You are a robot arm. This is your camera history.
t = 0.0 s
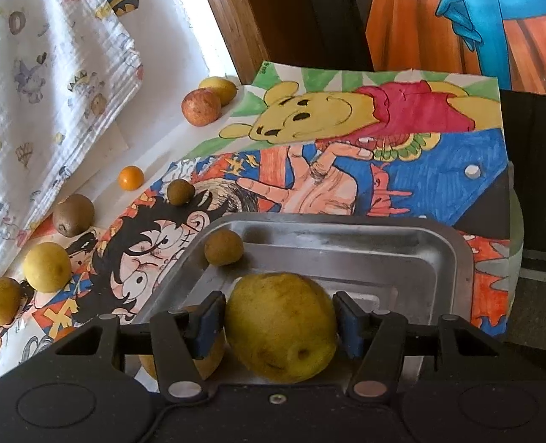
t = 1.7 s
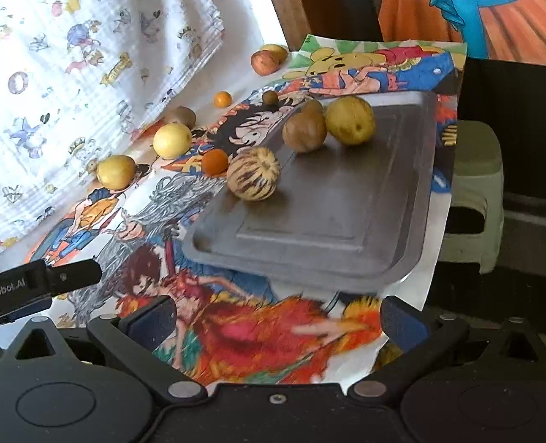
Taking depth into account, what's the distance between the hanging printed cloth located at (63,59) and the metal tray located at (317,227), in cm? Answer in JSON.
{"estimate_cm": 45.0}
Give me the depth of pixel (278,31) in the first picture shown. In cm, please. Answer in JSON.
{"estimate_cm": 48.8}
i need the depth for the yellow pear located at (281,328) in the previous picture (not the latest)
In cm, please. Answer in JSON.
{"estimate_cm": 10.5}
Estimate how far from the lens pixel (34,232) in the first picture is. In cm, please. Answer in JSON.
{"estimate_cm": 35.2}
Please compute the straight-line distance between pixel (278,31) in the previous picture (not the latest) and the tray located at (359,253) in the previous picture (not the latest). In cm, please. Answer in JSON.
{"estimate_cm": 46.4}
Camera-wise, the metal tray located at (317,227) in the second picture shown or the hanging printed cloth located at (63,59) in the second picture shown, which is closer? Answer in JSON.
{"estimate": "metal tray"}
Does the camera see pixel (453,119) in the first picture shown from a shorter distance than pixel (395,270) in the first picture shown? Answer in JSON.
{"estimate": false}
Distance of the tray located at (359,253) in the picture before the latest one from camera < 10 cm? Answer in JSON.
{"estimate": false}
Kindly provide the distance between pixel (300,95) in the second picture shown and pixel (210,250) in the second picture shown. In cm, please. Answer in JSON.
{"estimate_cm": 32.5}
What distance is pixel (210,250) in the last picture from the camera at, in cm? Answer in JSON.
{"estimate_cm": 27.0}
